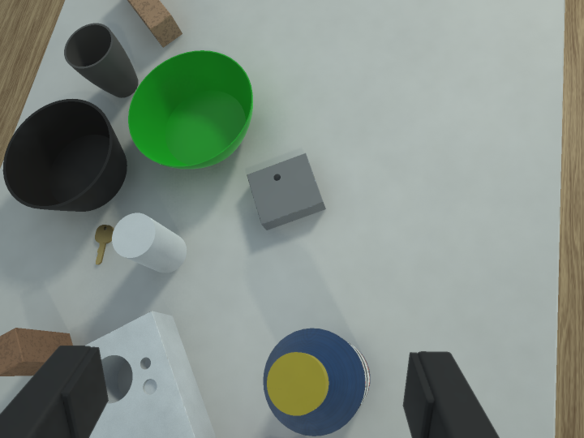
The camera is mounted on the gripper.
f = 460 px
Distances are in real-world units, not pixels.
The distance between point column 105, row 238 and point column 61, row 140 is 13cm.
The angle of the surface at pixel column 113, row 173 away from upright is 16°.
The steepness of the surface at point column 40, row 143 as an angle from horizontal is 74°.
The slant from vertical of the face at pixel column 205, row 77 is 28°.
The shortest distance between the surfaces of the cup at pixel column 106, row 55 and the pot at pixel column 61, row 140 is 3cm.
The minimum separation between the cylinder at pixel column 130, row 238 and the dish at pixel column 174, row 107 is 6cm.
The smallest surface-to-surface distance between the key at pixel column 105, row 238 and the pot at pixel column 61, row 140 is 2cm.
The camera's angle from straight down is 21°.
